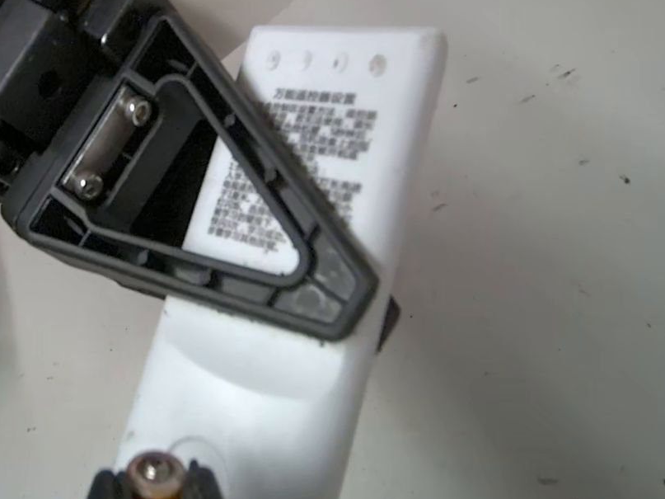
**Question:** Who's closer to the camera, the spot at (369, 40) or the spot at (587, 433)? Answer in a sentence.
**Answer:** Of the spot at (369, 40) and the spot at (587, 433), the one in front from the camera's view is the spot at (369, 40).

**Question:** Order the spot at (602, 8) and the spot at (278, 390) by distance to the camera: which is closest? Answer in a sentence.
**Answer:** When the spot at (602, 8) and the spot at (278, 390) are compared by distance to the camera, the closer is the spot at (278, 390).

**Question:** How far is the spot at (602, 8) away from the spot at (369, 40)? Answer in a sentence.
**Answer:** The distance separating the spot at (602, 8) and the spot at (369, 40) is roughly 45.3 centimeters.

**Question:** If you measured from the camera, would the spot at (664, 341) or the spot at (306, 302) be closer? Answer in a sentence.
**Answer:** Comparing how far the spot at (664, 341) and the spot at (306, 302) are from the camera, the nearer is the spot at (306, 302).

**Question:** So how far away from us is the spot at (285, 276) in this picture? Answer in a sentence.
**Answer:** The spot at (285, 276) sits 11.8 centimeters from the camera.

